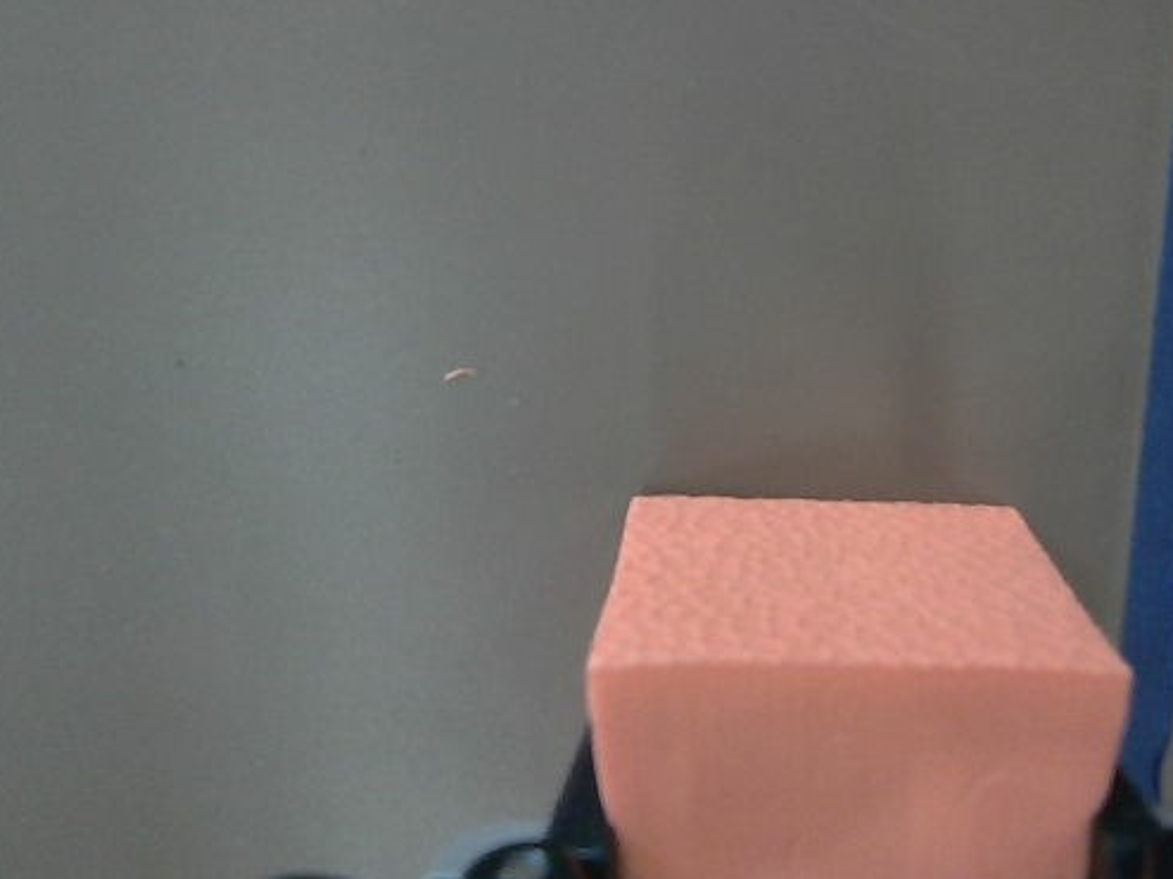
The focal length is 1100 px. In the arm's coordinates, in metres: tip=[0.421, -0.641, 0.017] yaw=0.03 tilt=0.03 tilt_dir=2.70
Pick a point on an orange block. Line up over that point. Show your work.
Orange block: at (863, 702)
Going straight down, the gripper lands at: (830, 753)
Offset right in the picture ≈ 0.003 m
Offset up in the picture ≈ 0.025 m
Picture right, in the arm's axes = (cos(yaw), sin(yaw)) = (cos(0.03), sin(0.03)) = (1.000, 0.030)
Picture up, in the arm's axes = (-sin(yaw), cos(yaw)) = (-0.030, 1.000)
Move = offset right × picture right + offset up × picture up = 0.003 × (1.000, 0.030) + 0.025 × (-0.030, 1.000) = (0.002, 0.025) m
Target = tip + move = (0.421, -0.641) + (0.002, 0.025) = (0.423, -0.616) m
Length of the move = √(0.002² + 0.025²) = 0.025 m
Lined up before the move (within 0.02 m)? 0.025 ≥ 0.02, so no
